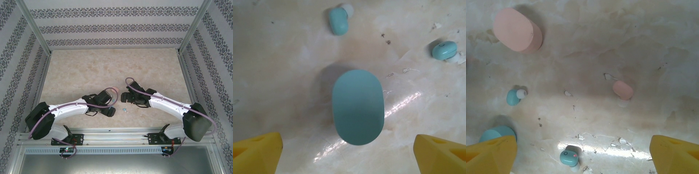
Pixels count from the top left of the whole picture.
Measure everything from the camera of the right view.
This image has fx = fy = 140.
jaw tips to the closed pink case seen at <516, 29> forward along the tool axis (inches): 4.0
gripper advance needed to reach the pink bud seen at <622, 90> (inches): 2.4
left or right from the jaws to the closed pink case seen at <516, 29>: left
